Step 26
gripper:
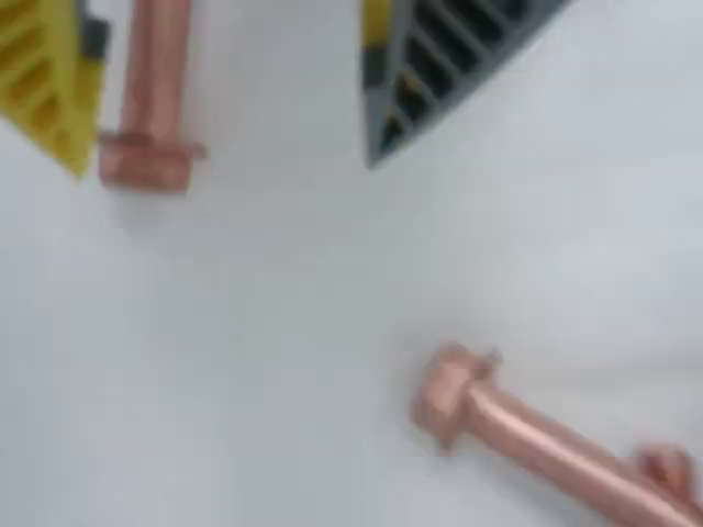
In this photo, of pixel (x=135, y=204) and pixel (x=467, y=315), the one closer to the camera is pixel (x=467, y=315).
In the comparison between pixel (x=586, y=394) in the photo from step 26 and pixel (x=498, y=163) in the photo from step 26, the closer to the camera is pixel (x=586, y=394) in the photo from step 26.
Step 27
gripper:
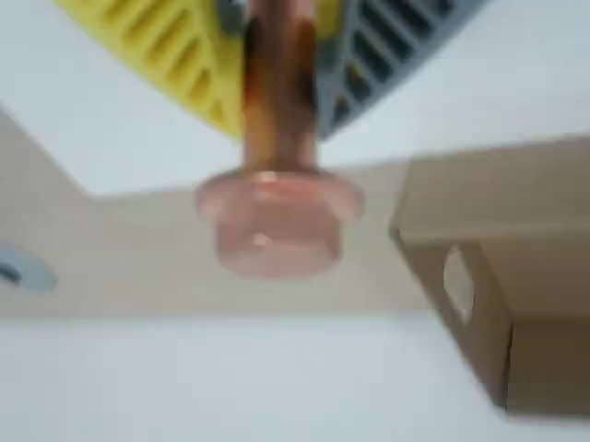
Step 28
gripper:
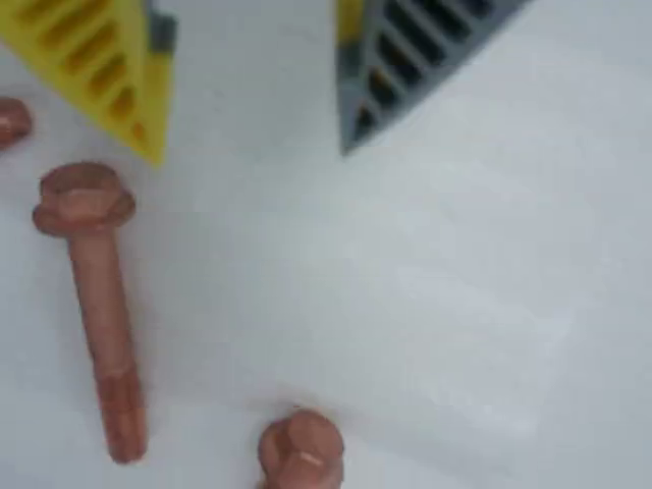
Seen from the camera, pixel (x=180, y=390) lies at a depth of 0.165 m.
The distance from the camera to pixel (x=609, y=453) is 0.162 m.
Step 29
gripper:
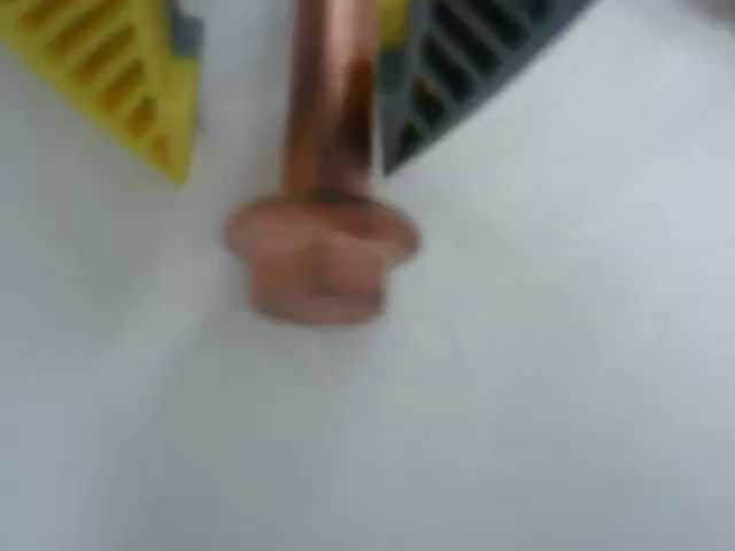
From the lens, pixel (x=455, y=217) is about 0.135 m away.
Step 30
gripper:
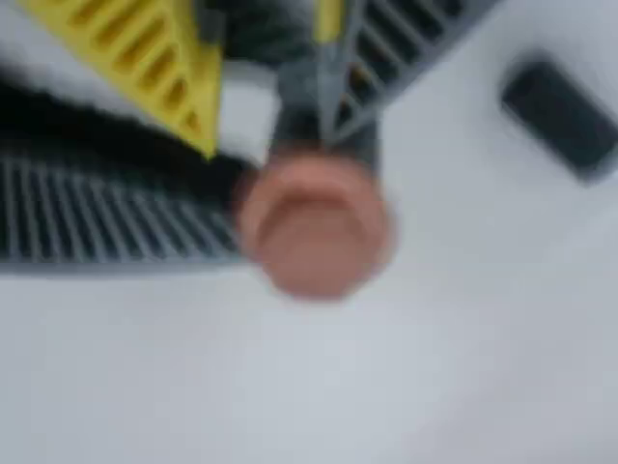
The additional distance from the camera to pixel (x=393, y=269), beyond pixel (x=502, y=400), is 0.071 m.
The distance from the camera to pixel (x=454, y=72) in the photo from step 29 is 0.088 m.
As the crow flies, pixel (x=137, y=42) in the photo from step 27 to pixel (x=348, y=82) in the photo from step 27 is 0.037 m.
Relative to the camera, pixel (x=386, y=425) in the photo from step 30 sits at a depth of 0.241 m.
